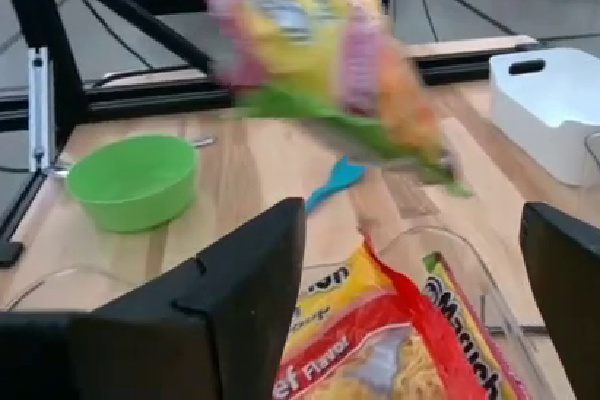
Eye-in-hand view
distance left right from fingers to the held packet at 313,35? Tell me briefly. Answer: My estimate is 1.2 in to the left.
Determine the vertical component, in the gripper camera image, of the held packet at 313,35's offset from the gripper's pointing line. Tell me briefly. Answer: Target offset 1.3 in up.
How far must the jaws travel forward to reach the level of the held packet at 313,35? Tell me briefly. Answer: 2.6 in or so.
